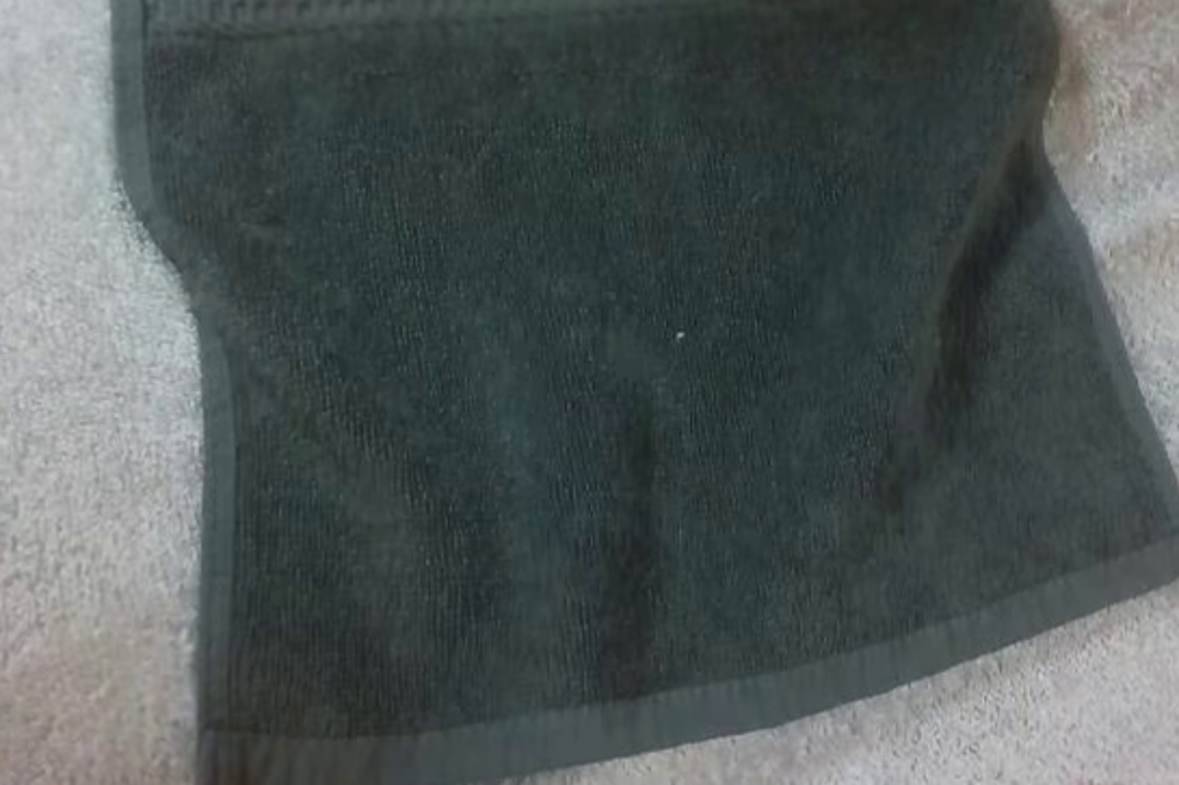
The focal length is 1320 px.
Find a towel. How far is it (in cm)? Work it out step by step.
Location: (628, 340)
Opposite edges: (197, 324), (1070, 209)
Span in the image = sqrt((1070 - 197)^2 + (324 - 209)^2) = 881 px
Physical span ≈ 24.9 cm
Distance from the camera = focal length * physical span / span in the image = 1320 * 24.9 / 881 = 37.3 cm
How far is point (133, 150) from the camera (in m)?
0.345
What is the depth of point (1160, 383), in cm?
39.1
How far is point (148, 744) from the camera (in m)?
0.313
